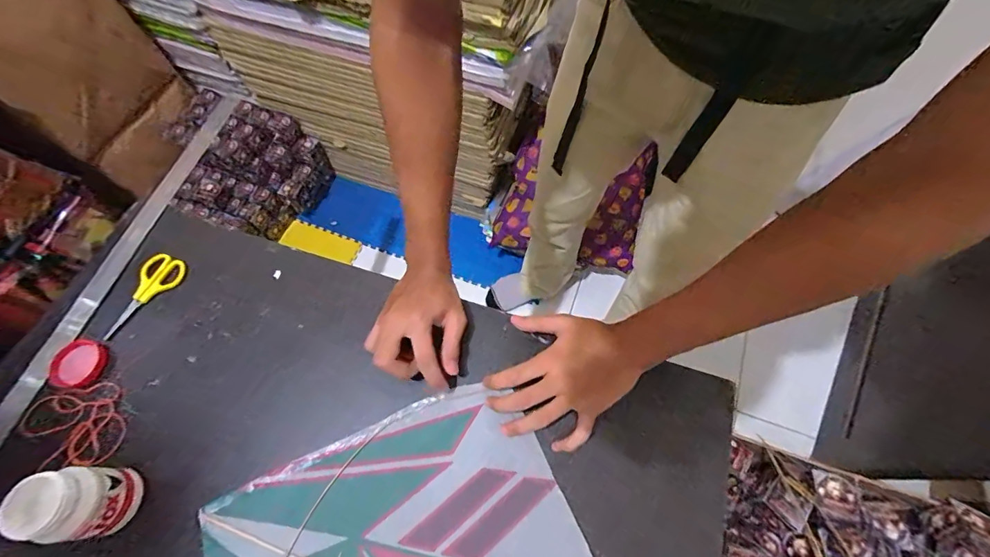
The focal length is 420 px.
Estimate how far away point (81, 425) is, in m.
0.447
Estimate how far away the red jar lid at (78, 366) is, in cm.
47.6
